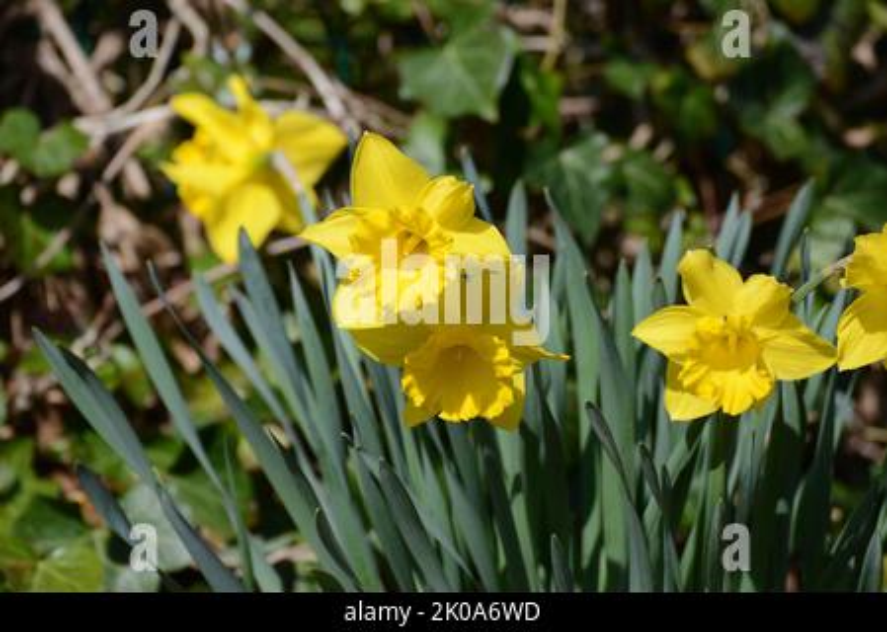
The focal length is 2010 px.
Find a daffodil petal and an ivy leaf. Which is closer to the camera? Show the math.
Daffodil petal: pixel (388, 340), depth ≈ 74.2 cm
Ivy leaf: pixel (461, 72), depth ≈ 110.9 cm
Comparison: 74.2 < 110.9
Answer: daffodil petal
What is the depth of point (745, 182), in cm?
123.6
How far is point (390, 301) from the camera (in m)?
0.718
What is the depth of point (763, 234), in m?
1.211
